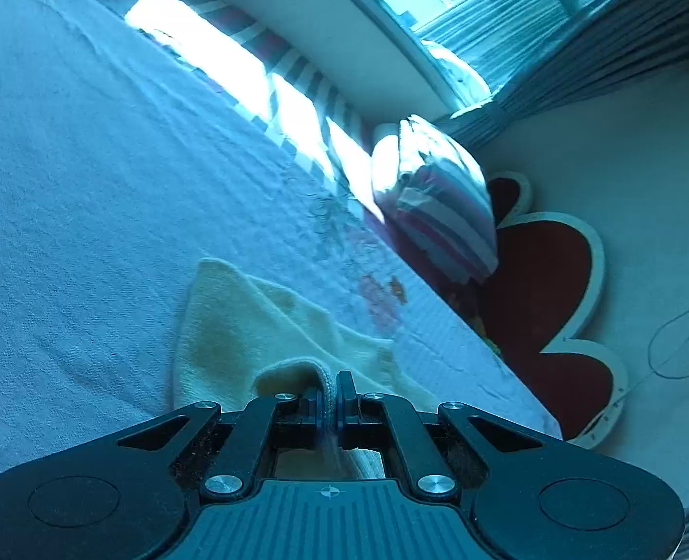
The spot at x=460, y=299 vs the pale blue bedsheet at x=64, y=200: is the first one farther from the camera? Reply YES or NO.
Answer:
YES
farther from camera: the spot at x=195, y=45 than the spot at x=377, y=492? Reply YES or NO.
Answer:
YES
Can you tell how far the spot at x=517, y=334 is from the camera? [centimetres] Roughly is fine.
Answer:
123 centimeters
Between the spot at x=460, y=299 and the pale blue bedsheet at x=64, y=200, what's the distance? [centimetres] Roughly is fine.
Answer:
133 centimeters
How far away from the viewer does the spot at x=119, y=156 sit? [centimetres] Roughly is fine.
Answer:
15 centimeters
